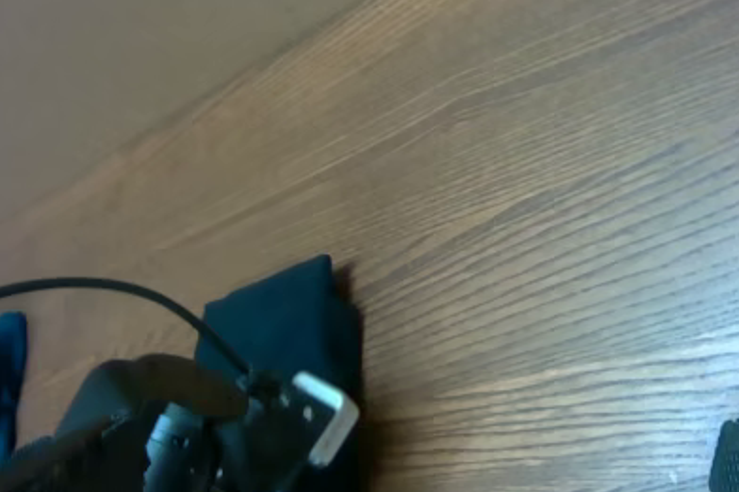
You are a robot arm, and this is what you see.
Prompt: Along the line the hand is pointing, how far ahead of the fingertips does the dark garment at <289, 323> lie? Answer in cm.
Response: 33.3cm or so.

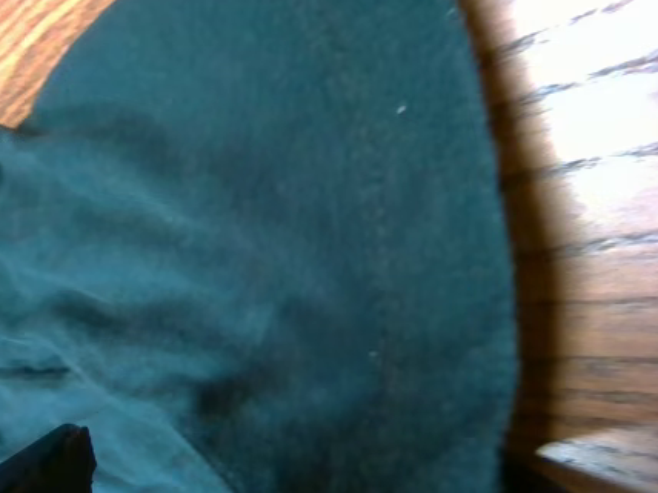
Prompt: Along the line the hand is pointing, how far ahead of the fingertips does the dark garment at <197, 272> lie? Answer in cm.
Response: 3.7cm or so.

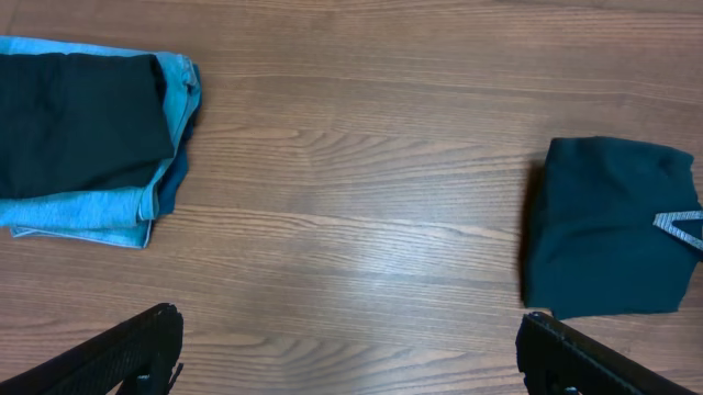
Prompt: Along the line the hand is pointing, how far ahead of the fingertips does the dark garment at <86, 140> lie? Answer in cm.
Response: 31.1cm or so.

